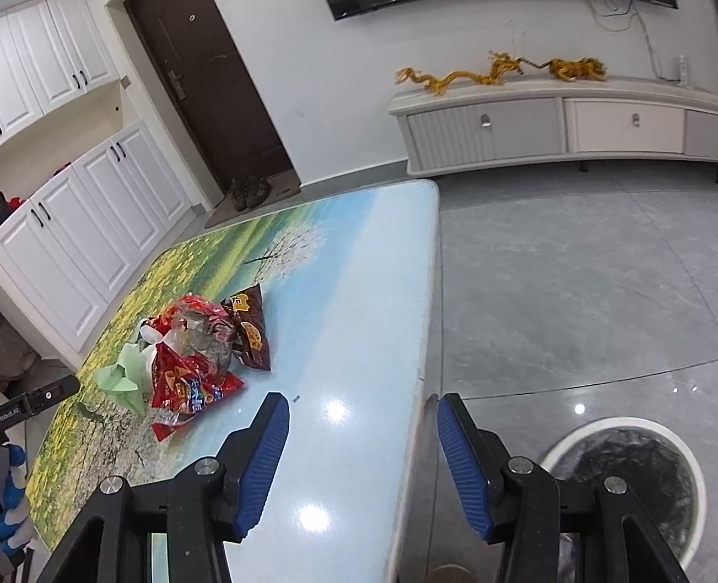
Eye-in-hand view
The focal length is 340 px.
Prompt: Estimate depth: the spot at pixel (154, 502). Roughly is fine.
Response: I'd say 6 centimetres.

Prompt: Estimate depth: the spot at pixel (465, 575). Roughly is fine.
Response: I'd say 39 centimetres.

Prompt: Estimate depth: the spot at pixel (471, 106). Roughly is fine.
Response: I'd say 101 centimetres.

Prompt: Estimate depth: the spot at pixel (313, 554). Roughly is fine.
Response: I'd say 16 centimetres.

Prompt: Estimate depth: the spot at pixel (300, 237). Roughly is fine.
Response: I'd say 44 centimetres.

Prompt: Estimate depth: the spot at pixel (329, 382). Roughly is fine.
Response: I'd say 25 centimetres.

